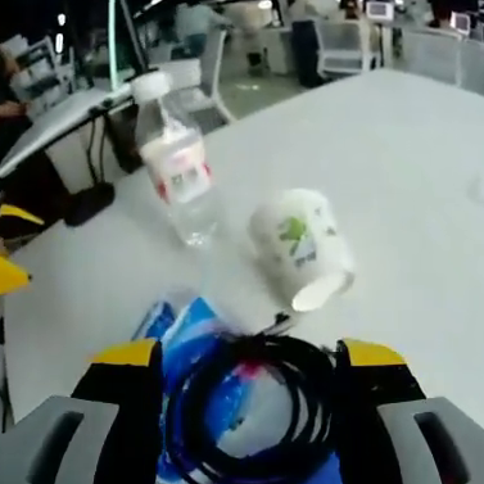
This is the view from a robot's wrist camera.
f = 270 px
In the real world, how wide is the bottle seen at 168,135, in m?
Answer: Around 0.052 m across.
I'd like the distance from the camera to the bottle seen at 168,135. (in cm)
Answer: Somewhere near 21.0 cm.
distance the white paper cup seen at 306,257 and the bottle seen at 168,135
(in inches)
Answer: The distance is about 5.7 in.
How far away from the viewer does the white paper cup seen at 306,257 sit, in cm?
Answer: 18.2 cm.
